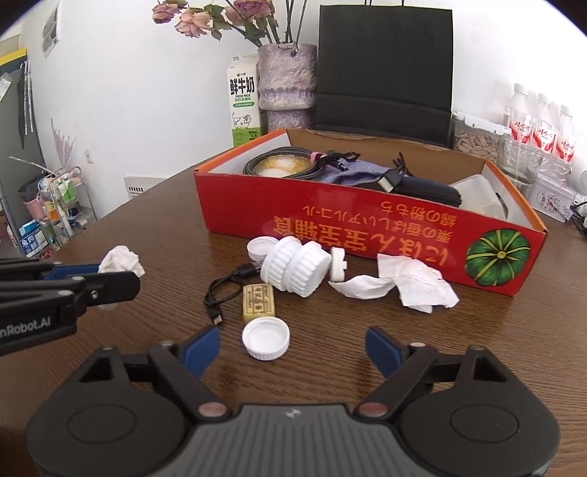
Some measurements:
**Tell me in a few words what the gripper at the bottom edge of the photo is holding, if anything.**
Nothing, its jaws are open

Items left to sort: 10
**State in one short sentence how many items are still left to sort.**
There are 10 items left to sort.

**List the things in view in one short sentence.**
There are black grippers, a red box, a short black cable, a white ribbed object, a small yellowish block, a white disc, crumpled white tissue, a vase of flowers, a carton, a black chair and plastic bottles.

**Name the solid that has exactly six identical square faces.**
A cube

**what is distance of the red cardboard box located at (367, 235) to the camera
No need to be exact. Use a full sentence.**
In this image, the depth of the red cardboard box located at (367, 235) is roughly 22 centimetres.

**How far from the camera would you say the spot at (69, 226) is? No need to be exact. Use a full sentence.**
Relative to the camera, the spot at (69, 226) sits at a depth of 128 centimetres.

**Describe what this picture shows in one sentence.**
Black robot grippers with blue tips are over a brown wooden table with a few small items in front of a red cardboard box full of odds and ends.

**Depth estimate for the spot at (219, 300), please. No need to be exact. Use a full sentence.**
The estimated depth of the spot at (219, 300) from the camera is 20 centimetres.

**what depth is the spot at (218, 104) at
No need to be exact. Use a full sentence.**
The spot at (218, 104) lies at roughly 66 centimetres from the camera.

